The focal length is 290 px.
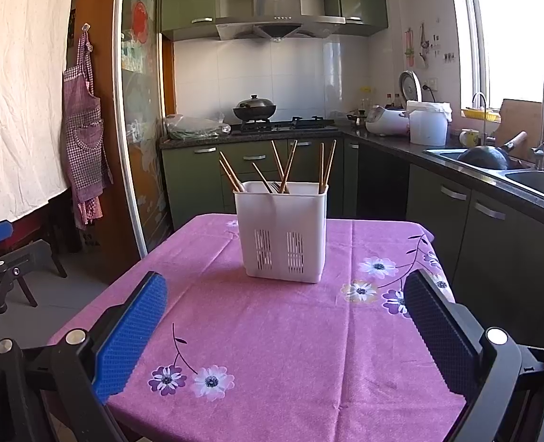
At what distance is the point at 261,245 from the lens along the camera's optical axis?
1.580ft

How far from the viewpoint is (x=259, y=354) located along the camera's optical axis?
34.9 cm

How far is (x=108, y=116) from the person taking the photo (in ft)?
4.10

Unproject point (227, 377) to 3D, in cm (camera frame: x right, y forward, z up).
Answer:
(-5.5, 31.4, -18.9)

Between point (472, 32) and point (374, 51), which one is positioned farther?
point (374, 51)

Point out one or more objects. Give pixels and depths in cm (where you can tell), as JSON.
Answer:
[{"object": "pink flowered cloth", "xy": [285, 357], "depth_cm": 34.3}, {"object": "white slotted utensil holder", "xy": [283, 231], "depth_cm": 45.9}, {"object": "chair", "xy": [27, 292]}]

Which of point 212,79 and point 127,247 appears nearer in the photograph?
point 127,247

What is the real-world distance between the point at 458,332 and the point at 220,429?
0.28 meters

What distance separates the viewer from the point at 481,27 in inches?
43.60

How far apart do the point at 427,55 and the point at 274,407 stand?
6.893ft

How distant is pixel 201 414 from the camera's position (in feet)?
0.86

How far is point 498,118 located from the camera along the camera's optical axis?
42.60 inches

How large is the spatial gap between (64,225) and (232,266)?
88.71 inches

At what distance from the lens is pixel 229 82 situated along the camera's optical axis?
225.6 cm

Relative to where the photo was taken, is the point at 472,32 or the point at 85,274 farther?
the point at 85,274

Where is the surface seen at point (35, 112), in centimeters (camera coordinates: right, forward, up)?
(-106.4, 91.8, 44.7)

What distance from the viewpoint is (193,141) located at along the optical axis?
6.155ft

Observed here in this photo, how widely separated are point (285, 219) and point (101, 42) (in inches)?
56.60
